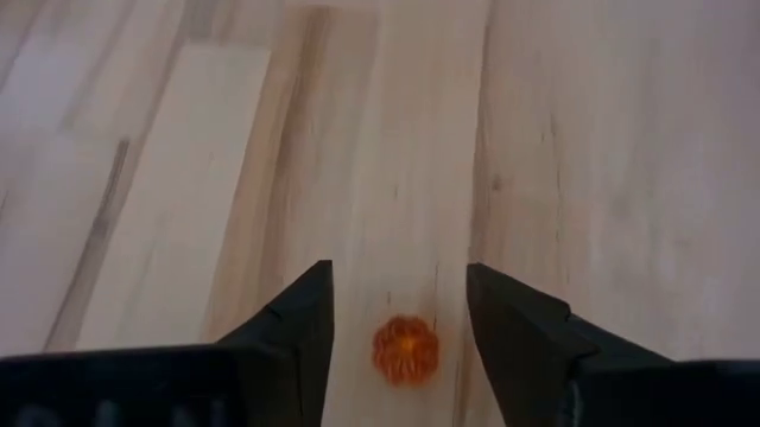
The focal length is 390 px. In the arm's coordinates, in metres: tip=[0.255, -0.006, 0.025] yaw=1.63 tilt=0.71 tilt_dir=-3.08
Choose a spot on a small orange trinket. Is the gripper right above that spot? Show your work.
Small orange trinket: pixel (406, 348)
Spot straight below the gripper: (410, 301)
Error right in the image: about -0.002 m
Error up in the image: about -0.017 m
Image right, in the arm's axes = (cos(yaw), sin(yaw)) = (cos(1.63), sin(1.63)) = (-0.059, 0.998)
Image up, in the arm's axes = (-sin(yaw), cos(yaw)) = (-0.998, -0.059)
Move = error right * image right + error up * image up = -0.002 * (-0.059, 0.998) + (-0.017) * (-0.998, -0.059) = (0.017, -0.001) m
Goal = tip + move = (0.255, -0.006) + (0.017, -0.001) = (0.272, -0.007) m
Distance to move = sqrt(0.017^2 + (-0.001)^2) = 0.017 m
Lined up (within 0.02 m)? 0.017 < 0.02, so yes
